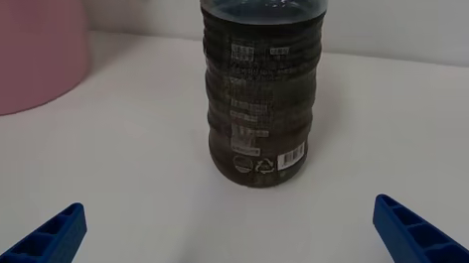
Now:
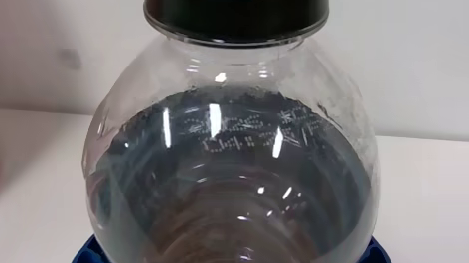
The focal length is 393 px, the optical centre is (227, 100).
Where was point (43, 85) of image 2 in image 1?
[122, 13]
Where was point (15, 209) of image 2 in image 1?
[104, 83]
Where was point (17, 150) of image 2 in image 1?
[103, 53]
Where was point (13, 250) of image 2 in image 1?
[104, 101]
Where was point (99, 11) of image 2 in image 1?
out of view
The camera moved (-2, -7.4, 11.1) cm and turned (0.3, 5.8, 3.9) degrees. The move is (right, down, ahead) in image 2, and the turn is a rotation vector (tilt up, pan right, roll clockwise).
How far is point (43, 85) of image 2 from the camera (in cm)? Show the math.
Match in image 1: (122, 13)
Lens distortion: small
With the camera's turn undone = (122, 13) rotated by (-0.3, -5.8, -3.9) degrees = (72, 21)
Shift in y = 21 - 85 = -64 px
Pixels from centre = 21 - 100 = -79 px
Depth = (focal length × move down - pixels from centre × move ahead) / shift = (393 × (-7.4) - (-79) × 11.1) / (-64) = (-2908.2 - (-876.9)) / (-64) = -2031.3 / (-64) = 31.7 cm
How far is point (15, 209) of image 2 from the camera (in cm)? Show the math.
Match in image 1: (104, 83)
Lens distortion: small
With the camera's turn undone = (104, 83) rotated by (-0.3, -5.8, -3.9) degrees = (58, 95)
Shift in y = 95 - 209 = -114 px
Pixels from centre = 95 - 100 = -5 px
Depth = (focal length × move down - pixels from centre × move ahead) / shift = (393 × (-7.4) - (-5) × 11.1) / (-114) = (-2908.2 - (-55.5)) / (-114) = -2852.7 / (-114) = 25.0 cm
